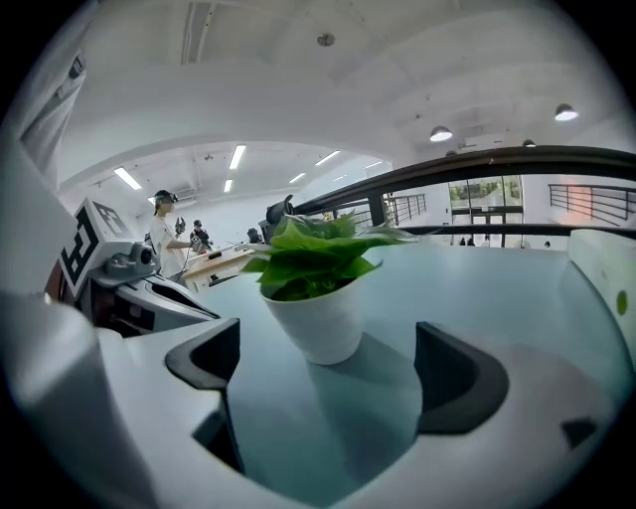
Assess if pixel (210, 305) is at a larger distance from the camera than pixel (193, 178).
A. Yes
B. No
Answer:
B. No
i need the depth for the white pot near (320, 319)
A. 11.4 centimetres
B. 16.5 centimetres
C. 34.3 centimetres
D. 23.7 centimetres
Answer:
A. 11.4 centimetres
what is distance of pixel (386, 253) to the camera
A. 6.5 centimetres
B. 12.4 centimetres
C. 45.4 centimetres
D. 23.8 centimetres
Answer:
C. 45.4 centimetres
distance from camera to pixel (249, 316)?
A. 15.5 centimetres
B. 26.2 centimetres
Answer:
B. 26.2 centimetres
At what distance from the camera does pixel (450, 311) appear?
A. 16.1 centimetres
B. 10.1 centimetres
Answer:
A. 16.1 centimetres
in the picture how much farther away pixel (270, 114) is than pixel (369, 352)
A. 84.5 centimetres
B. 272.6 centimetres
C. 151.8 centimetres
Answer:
C. 151.8 centimetres
